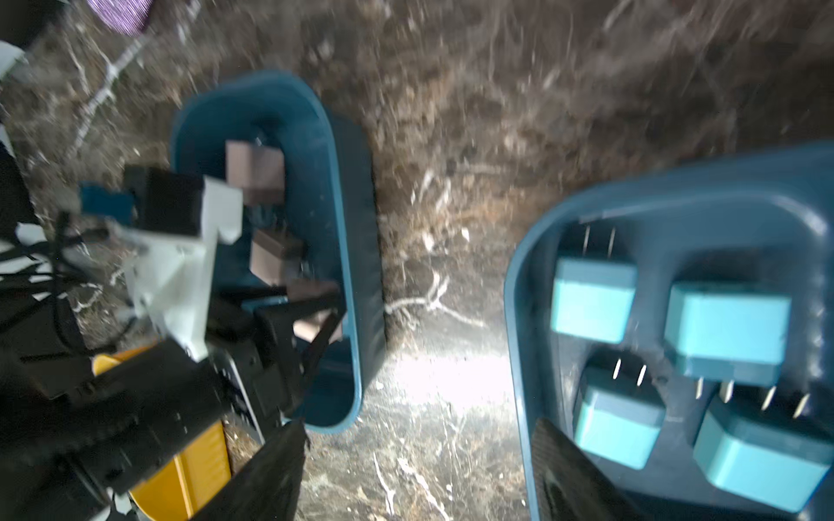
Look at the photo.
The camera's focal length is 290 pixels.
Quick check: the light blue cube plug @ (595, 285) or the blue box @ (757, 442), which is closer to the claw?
the light blue cube plug
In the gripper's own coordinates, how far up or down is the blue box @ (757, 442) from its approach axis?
down 6.2 cm
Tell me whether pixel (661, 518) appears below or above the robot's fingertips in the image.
below
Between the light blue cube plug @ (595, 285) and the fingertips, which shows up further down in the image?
the fingertips
